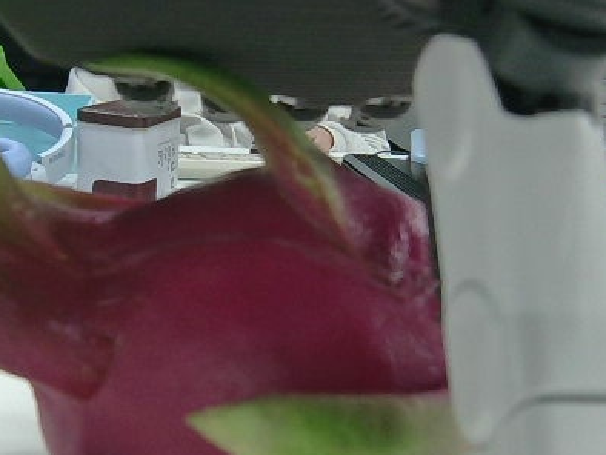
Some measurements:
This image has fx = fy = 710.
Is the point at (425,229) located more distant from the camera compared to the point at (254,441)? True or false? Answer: true
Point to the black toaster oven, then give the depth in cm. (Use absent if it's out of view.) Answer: absent
